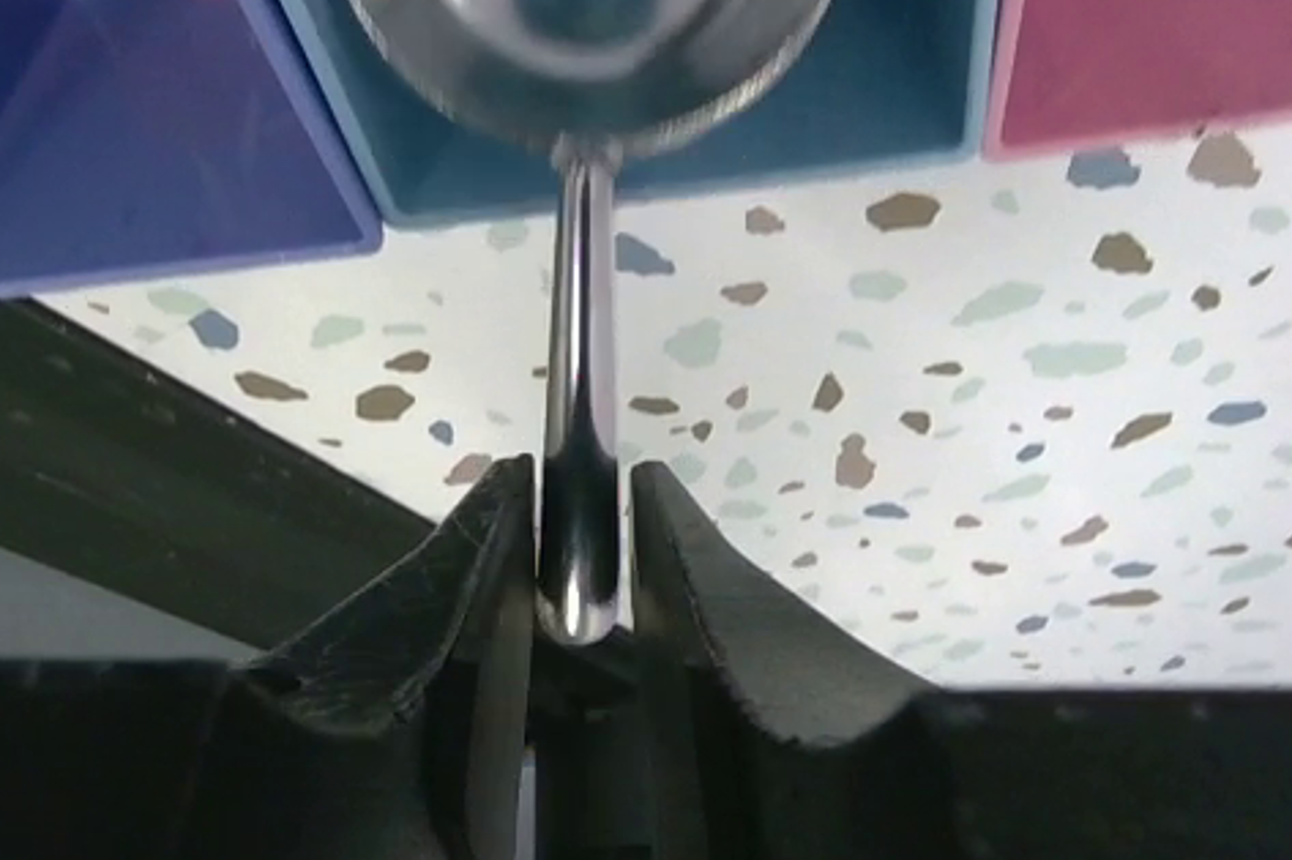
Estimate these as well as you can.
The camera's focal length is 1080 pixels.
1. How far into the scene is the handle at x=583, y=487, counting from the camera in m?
0.124 m
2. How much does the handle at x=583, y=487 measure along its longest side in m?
0.056 m
